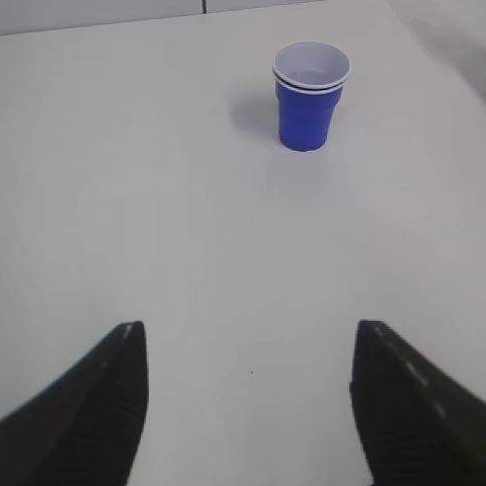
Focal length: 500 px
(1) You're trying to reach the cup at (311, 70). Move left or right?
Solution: Right.
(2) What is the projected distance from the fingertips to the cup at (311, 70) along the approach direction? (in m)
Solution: Roughly 0.409m.
